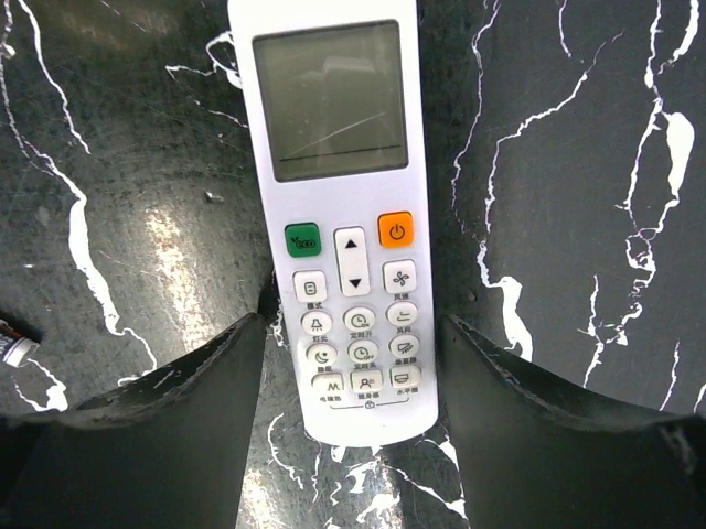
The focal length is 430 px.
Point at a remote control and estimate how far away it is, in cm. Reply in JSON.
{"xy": [329, 68], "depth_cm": 10.8}
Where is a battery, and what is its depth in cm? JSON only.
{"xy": [15, 346], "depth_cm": 14.6}
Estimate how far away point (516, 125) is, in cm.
13.5
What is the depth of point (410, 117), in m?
0.113
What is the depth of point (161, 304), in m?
0.151
